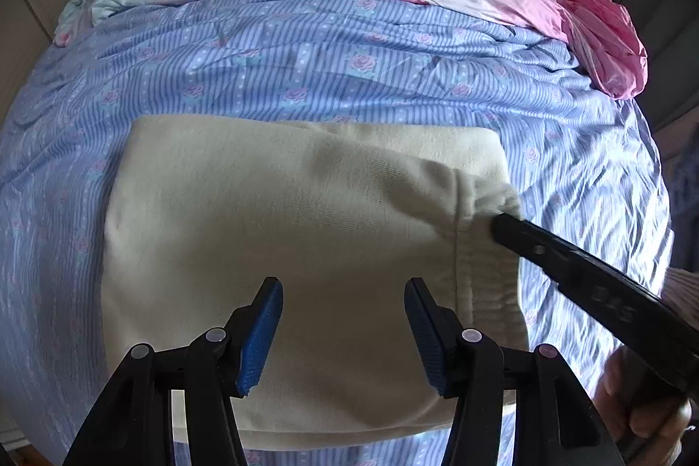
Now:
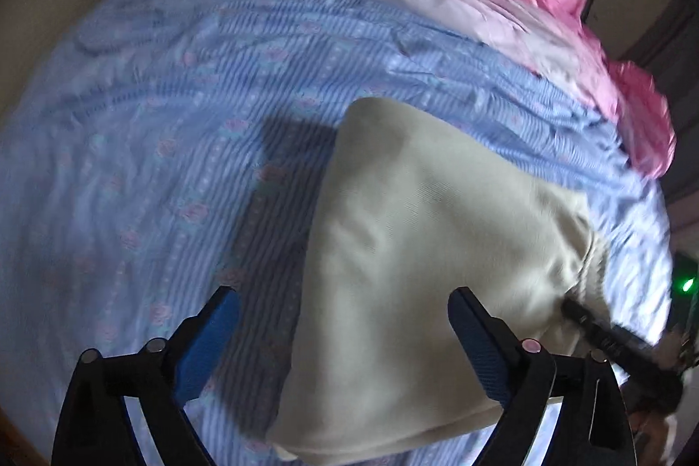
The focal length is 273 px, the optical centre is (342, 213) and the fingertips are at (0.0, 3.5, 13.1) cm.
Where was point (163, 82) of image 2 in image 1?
[50, 146]
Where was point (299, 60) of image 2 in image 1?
[125, 95]
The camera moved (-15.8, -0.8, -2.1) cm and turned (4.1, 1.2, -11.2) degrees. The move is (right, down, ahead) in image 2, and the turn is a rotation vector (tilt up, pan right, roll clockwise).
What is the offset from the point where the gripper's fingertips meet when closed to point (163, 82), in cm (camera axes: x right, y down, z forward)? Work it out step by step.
Match in image 1: (50, 146)
Lens distortion: too large to triangulate
Estimated depth ≈ 20.1 cm
Right of the camera ≈ -17.6 cm
Down from the camera ≈ -12.8 cm
From the fingertips = (right, down, depth) - fingertips = (-17.6, -12.8, 20.1) - (0.0, 3.5, 13.1) = (-17.6, -16.3, 7.0) cm
Between the fingers? no
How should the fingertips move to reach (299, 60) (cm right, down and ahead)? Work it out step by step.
Match in image 1: (125, 95)
Lens distortion: too large to triangulate
Estimated depth ≈ 21.6 cm
Right of the camera ≈ -3.9 cm
Down from the camera ≈ -13.7 cm
From the fingertips = (right, down, depth) - fingertips = (-3.9, -13.7, 21.6) - (0.0, 3.5, 13.1) = (-3.9, -17.2, 8.5) cm
Between the fingers? no
